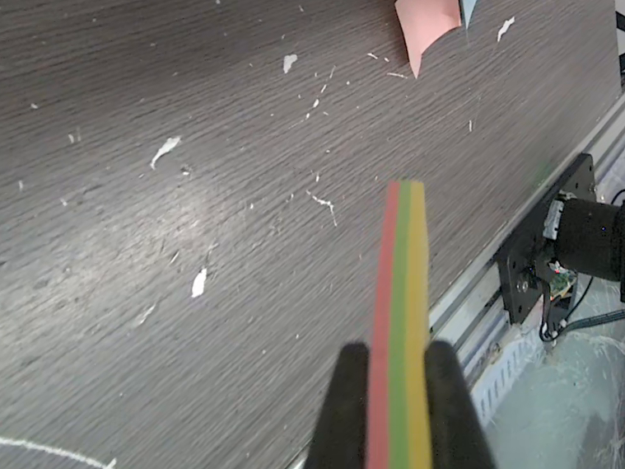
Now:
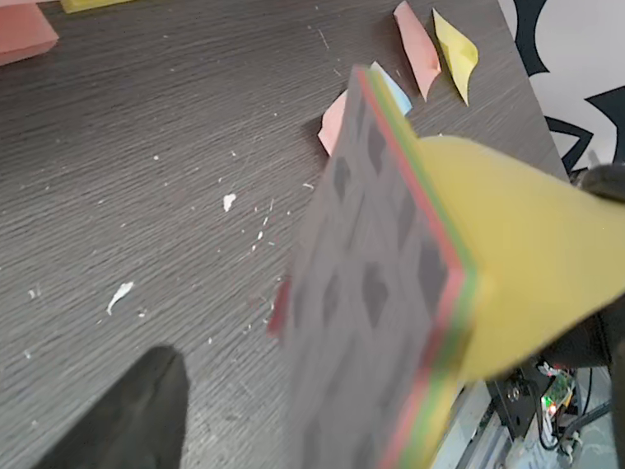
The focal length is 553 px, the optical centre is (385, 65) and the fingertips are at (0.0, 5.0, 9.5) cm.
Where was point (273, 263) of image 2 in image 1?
[325, 134]
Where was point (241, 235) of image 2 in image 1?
[297, 100]
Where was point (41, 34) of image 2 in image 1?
out of view
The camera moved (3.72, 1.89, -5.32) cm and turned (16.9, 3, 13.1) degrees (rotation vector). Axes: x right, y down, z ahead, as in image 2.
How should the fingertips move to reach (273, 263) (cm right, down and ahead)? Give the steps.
Same point in image 1: (325, 134)
Lens distortion: small, but non-square pixels can throw off triangulation
Estimated depth: about 33.0 cm
Right of the camera: about -6.7 cm
Down from the camera: about 11.0 cm
From the fingertips = (right, down, depth) - fingertips = (-6.7, 11.0, 33.0) - (0.0, 5.0, 9.5) = (-6.7, 6.0, 23.5) cm
Would the fingertips close on that exact spot? no
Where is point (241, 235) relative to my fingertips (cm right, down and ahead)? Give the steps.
Same point in image 1: (297, 100)
Lens distortion: small, but non-square pixels can throw off triangulation
Estimated depth: about 31.8 cm
Right of the camera: about -8.3 cm
Down from the camera: about 9.1 cm
From the fingertips = (right, down, depth) - fingertips = (-8.3, 9.1, 31.8) - (0.0, 5.0, 9.5) = (-8.3, 4.1, 22.3) cm
Would the fingertips close on that exact spot? no
